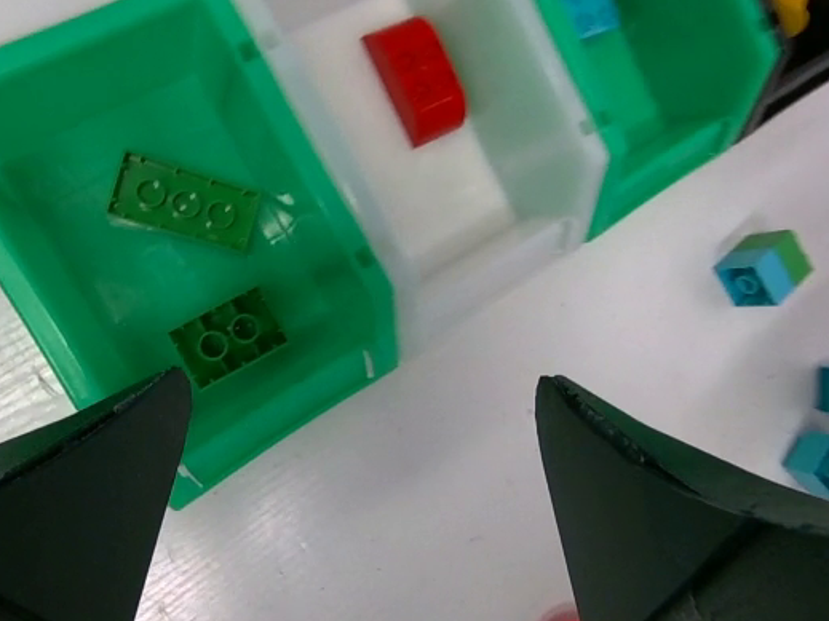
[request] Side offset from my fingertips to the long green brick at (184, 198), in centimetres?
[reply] Left: 9.0 centimetres.
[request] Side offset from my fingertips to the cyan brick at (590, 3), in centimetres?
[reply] Right: 11.7 centimetres.
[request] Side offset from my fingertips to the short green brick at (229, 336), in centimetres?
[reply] Left: 6.7 centimetres.
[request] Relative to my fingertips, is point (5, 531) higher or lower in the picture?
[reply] Lower.
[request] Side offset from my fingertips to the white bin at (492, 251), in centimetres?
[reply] Right: 5.8 centimetres.
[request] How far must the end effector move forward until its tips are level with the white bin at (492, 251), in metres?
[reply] Approx. 0.143 metres.
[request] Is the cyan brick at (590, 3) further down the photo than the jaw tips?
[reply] No.
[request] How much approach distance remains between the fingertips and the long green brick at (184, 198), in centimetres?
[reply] Approx. 14.3 centimetres.
